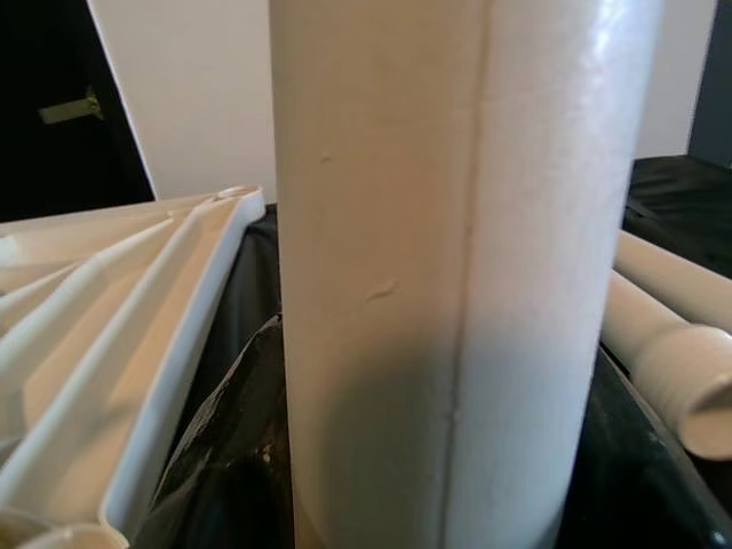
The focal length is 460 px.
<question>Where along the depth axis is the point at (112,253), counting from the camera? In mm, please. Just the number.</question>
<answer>441</answer>
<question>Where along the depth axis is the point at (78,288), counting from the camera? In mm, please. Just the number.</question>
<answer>379</answer>
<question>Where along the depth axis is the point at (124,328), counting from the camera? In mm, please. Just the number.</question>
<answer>288</answer>
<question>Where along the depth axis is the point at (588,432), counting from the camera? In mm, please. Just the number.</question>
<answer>58</answer>
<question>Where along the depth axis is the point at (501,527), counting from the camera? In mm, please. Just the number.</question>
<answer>55</answer>
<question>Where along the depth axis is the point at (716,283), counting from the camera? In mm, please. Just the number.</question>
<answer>227</answer>
